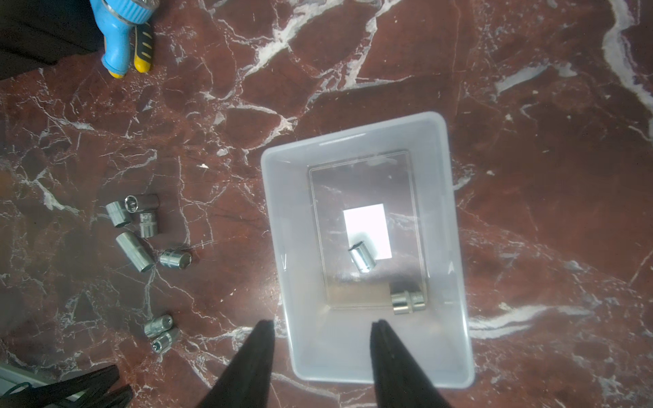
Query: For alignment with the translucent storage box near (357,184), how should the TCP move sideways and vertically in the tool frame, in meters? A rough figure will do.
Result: 0.03 right; 0.01 up
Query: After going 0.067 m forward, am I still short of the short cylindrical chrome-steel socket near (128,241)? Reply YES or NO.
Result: YES
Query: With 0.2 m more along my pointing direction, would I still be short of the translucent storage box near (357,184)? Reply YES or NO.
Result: NO
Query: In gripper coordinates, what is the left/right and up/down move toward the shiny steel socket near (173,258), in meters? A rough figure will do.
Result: 0.16 left; 0.07 down
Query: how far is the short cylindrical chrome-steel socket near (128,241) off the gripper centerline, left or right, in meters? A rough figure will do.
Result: 0.22 left
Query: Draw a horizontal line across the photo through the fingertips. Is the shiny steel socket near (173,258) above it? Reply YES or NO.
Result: YES
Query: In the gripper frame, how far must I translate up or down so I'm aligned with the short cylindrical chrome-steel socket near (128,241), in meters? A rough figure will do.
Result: 0.07 down
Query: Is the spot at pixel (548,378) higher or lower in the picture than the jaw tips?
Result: lower
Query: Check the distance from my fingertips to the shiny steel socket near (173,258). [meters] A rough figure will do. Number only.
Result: 0.22
